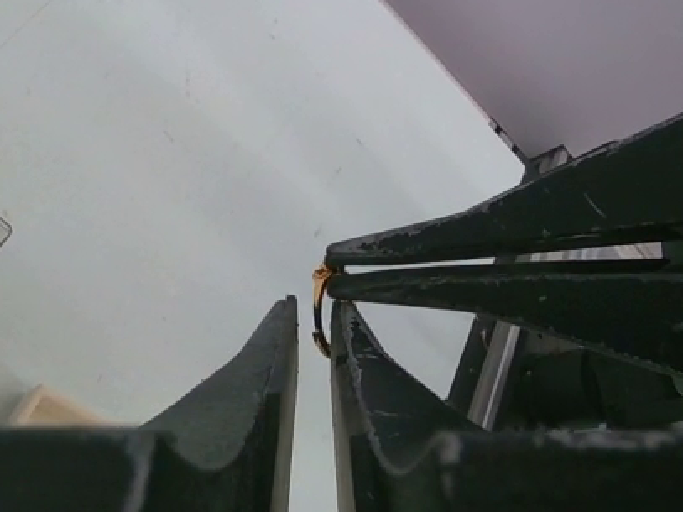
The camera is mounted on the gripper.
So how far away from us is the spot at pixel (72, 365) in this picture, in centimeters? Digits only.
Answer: 34.6
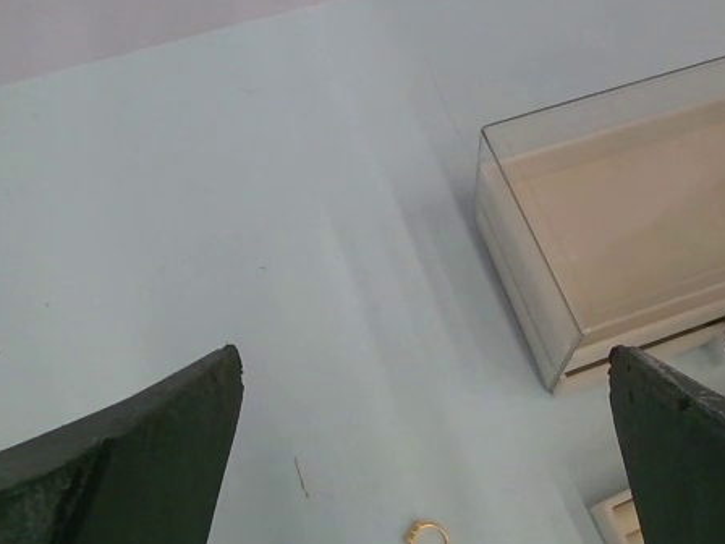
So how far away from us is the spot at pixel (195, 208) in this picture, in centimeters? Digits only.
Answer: 47.4
